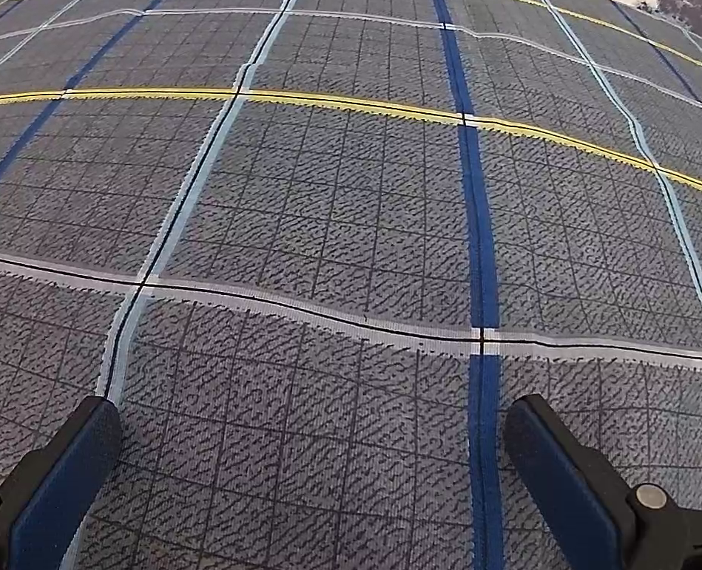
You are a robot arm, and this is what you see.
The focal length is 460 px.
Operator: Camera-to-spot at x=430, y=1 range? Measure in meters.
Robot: It's about 0.278 m away.
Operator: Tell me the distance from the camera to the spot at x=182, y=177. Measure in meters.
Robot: Looks like 0.160 m.
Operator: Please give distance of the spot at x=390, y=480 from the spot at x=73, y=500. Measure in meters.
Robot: Approximately 0.073 m.
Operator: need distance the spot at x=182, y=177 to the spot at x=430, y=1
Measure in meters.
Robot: Around 0.236 m, point to point.
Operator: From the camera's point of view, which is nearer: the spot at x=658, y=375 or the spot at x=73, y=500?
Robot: the spot at x=73, y=500
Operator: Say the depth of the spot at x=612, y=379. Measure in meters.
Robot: Looks like 0.123 m.
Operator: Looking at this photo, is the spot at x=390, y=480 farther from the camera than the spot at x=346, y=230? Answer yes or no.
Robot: No.
